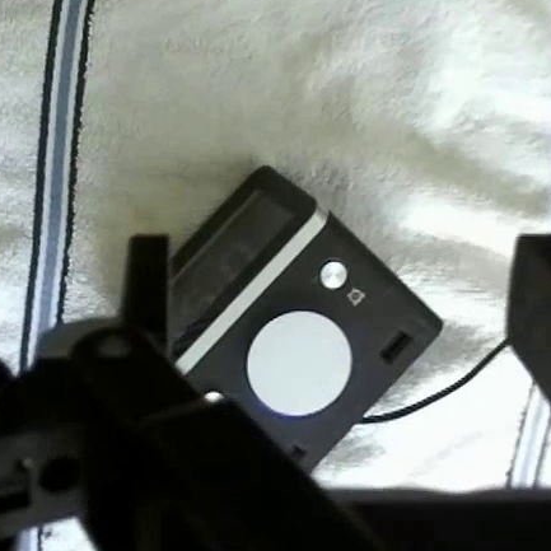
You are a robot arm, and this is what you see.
If the fingers spread to 0.098 m, is the big round button at 302,346 too wide for them? (Y/N)
Answer: N
How far should the small silver button at 336,274 move left/right, up/down and forward/back, in the camera's frame, to reach where the big round button at 302,346 is?
Answer: left by 0.013 m / down by 0.027 m / forward by 0.001 m
